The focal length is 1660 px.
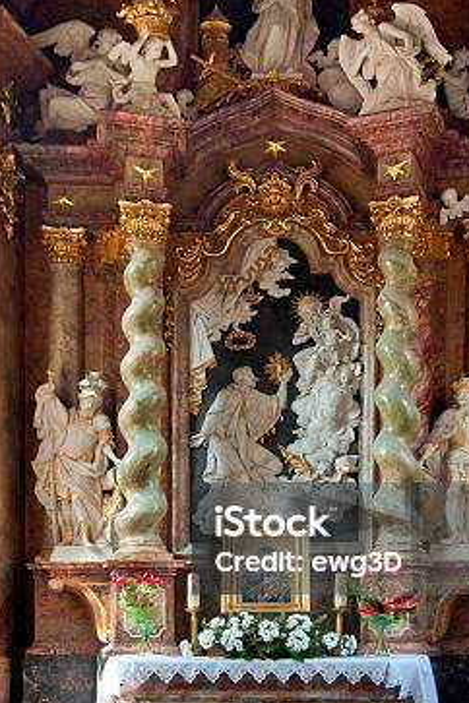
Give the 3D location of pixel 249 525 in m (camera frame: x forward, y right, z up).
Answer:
(13.33, 0.12, -1.40)

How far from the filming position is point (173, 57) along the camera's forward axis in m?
13.3

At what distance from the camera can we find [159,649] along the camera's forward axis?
1258 cm

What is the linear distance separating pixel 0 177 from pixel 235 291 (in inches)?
82.8

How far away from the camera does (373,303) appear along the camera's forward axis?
13502 millimetres

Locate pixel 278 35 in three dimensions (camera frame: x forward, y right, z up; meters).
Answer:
(13.74, 0.36, 2.61)

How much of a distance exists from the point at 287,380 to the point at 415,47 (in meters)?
2.87

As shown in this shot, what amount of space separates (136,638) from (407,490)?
7.72ft

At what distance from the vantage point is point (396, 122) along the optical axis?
12926mm

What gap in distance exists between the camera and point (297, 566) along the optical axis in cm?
1320

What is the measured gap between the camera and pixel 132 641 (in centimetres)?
1265

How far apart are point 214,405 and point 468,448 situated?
2087 mm

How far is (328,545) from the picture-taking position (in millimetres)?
13299

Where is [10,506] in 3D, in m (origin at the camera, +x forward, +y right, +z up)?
(13.25, -1.77, -1.23)

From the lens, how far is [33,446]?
13503mm

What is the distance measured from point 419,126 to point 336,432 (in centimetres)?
254

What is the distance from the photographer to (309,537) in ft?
43.6

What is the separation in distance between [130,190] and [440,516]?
11.6 feet
